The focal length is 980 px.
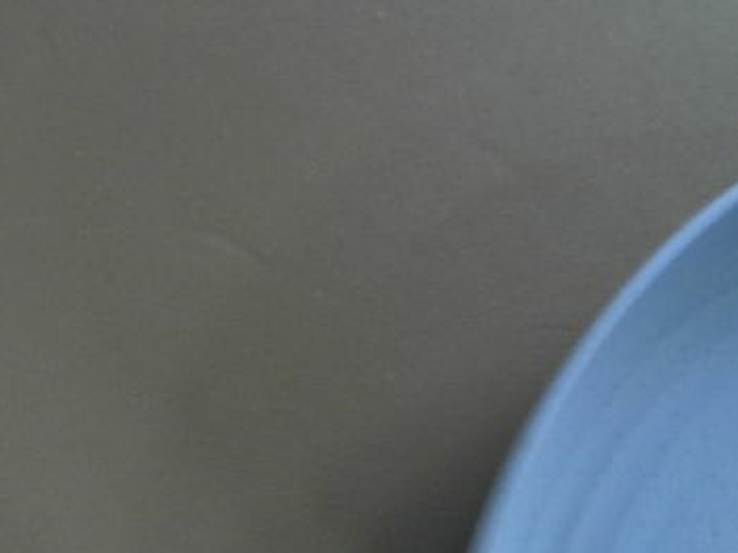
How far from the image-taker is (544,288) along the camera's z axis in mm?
181

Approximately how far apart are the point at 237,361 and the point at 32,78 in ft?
0.19

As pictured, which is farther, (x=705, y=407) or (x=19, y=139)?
(x=705, y=407)

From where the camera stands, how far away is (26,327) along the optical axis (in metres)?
0.16

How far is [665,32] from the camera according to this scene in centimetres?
18.9

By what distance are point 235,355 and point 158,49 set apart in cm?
5.3

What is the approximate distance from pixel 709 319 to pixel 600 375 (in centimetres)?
2.4

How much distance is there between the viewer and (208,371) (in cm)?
16.5

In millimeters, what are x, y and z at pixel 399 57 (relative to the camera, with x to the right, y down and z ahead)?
(5, -39, 175)

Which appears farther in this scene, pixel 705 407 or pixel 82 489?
pixel 705 407

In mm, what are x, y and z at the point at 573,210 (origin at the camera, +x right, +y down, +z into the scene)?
(38, -12, 183)

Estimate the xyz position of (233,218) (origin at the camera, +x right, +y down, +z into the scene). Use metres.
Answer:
(-0.023, -0.010, 0.167)

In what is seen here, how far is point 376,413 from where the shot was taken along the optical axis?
172 millimetres

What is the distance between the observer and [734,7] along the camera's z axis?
19.4cm

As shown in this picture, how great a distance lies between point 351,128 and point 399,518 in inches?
2.74

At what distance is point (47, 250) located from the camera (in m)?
0.16

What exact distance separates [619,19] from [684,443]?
81 millimetres

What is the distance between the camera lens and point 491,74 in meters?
0.18

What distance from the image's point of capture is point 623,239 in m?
0.18

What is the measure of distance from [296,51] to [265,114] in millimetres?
13
